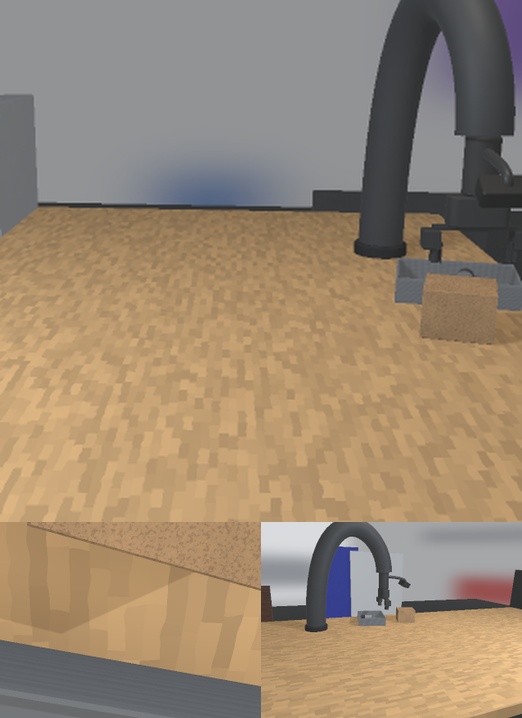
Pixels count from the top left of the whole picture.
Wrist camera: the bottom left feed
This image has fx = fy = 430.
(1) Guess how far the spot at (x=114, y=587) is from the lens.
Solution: 7.1 inches
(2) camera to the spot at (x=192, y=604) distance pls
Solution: 7.4 inches
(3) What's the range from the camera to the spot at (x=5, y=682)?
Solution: 6.3 inches
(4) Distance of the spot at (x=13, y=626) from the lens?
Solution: 7.2 inches
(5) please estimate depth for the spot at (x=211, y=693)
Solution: 7.7 inches
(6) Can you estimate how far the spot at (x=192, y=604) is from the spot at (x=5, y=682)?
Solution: 3.3 inches
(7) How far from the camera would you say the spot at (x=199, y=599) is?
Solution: 7.4 inches
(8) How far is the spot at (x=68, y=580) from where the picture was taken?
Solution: 6.9 inches
